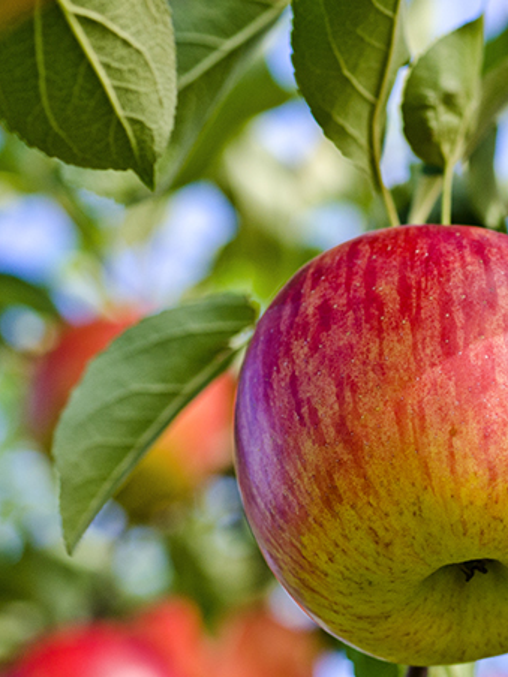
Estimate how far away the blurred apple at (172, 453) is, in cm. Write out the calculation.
Endpoints: (58, 336), (227, 467)
Real size ≈ 6.3 cm
Apparent size = √((227 − 58)² + (467 − 336)²) = 214 px
Focal length ≈ 3270 px
Distance = focal length × real size ÷ apparent size = 3270 × 6.3 ÷ 214 = 96.3 cm
